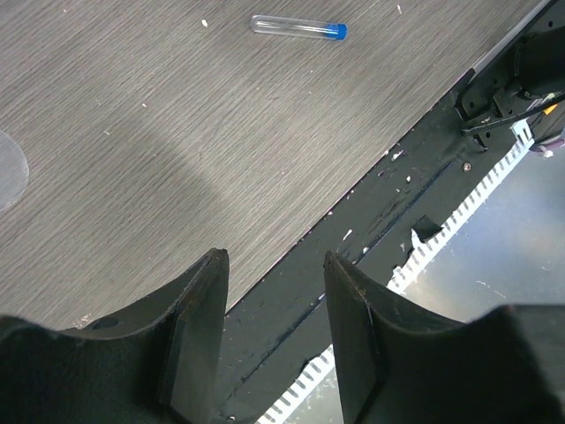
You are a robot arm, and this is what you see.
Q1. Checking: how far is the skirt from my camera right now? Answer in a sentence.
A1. I can't spot any skirt.

